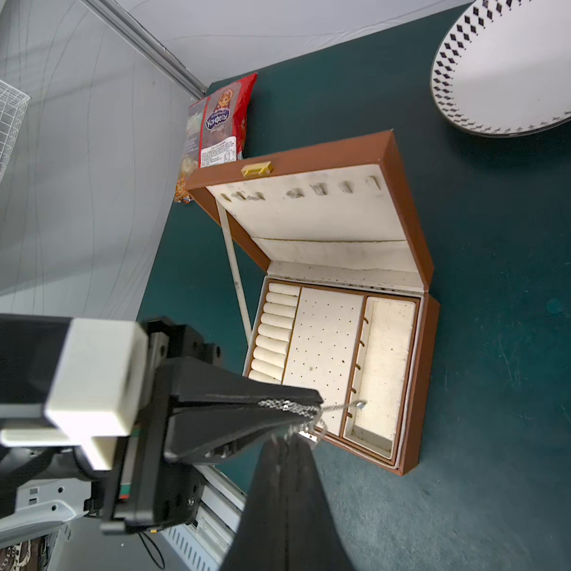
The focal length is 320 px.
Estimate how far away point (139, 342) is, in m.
0.118
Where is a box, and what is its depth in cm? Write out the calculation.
Location: (318, 205)
Opposite edges: (287, 151), (382, 467)
Apparent span = sqrt((382 - 287)**2 + (467 - 151)**2) = 330 px
True span ~ 29.4 cm
Depth = focal length * true span / apparent span = 320 * 29.4 / 330 = 28.5 cm
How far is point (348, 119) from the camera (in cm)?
54.2
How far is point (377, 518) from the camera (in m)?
0.362
